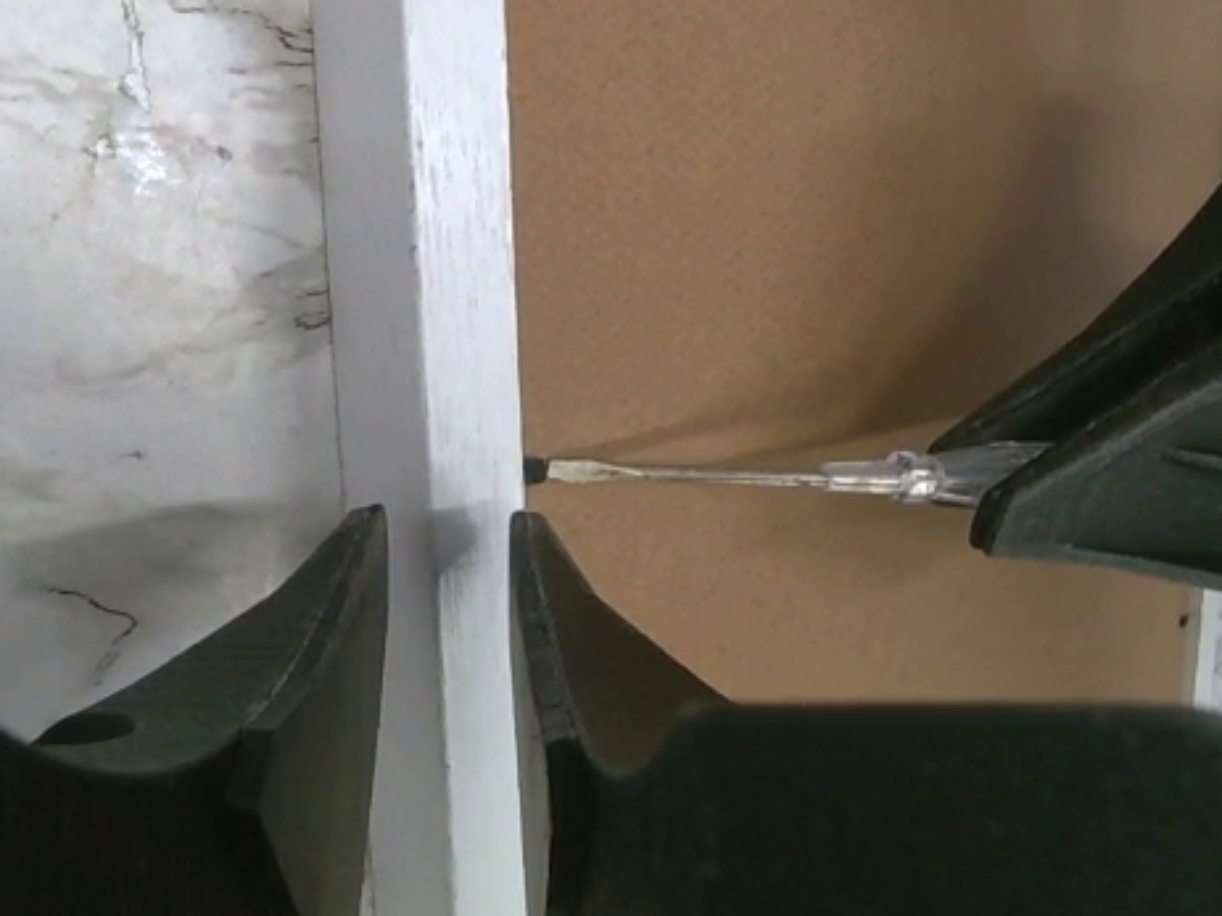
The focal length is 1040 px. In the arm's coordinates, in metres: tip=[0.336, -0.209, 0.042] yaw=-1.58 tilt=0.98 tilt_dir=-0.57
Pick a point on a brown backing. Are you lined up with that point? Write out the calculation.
Brown backing: pixel (869, 27)
Going straight down, the gripper lands at: (420, 526)
Error right in the image ≈ 0.130 m
Error up in the image ≈ 0.096 m
Image right, in the arm's axes = (cos(yaw), sin(yaw)) = (cos(-1.58), sin(-1.58)) = (-0.009, -1.000)
Image up, in the arm's axes = (-sin(yaw), cos(yaw)) = (1.000, -0.009)
Move = error right * image right + error up * image up = 0.130 * (-0.009, -1.000) + 0.096 * (1.000, -0.009) = (0.095, -0.131) m
New position = tip + move = (0.336, -0.209) + (0.095, -0.131) = (0.431, -0.340) m
Length of the move = sqrt(0.095^2 + (-0.131)^2) = 0.162 m
Lined up (within 0.02 m)? 0.162 >= 0.02, so no
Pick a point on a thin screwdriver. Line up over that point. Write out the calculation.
Thin screwdriver: pixel (956, 476)
Going straight down, the gripper lands at: (420, 526)
Error right in the image ≈ 0.103 m
Error up in the image ≈ 0.001 m
Image right, in the arm's axes = (cos(yaw), sin(yaw)) = (cos(-1.58), sin(-1.58)) = (-0.009, -1.000)
Image up, in the arm's axes = (-sin(yaw), cos(yaw)) = (1.000, -0.009)
Move = error right * image right + error up * image up = 0.103 * (-0.009, -1.000) + 0.001 * (1.000, -0.009) = (0.000, -0.103) m
New position = tip + move = (0.336, -0.209) + (0.000, -0.103) = (0.336, -0.312) m
Length of the move = sqrt(0.000^2 + (-0.103)^2) = 0.103 m
Already lined up (within 0.02 m)? 0.103 >= 0.02, so no
